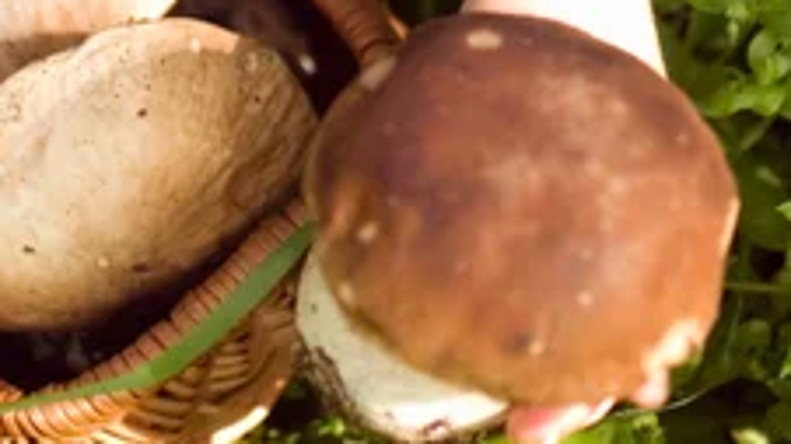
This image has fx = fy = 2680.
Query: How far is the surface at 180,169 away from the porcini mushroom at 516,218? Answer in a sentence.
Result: A straight line from the surface at 180,169 to the porcini mushroom at 516,218 would be 11.4 cm long.
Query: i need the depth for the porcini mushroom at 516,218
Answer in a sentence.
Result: From the lens, the porcini mushroom at 516,218 is about 56.2 cm away.
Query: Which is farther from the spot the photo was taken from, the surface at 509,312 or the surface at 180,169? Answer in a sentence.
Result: Between the surface at 509,312 and the surface at 180,169, the object deeper in the scene is the surface at 180,169.
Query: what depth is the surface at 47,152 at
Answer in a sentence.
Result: The photo places the surface at 47,152 at a depth of 64.5 cm.
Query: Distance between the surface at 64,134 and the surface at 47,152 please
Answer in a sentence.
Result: The surface at 47,152 lies at a distance from the surface at 64,134 of about 0.6 cm.
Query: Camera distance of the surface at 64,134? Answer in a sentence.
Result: Measured from the camera, the surface at 64,134 is 64.4 cm away.
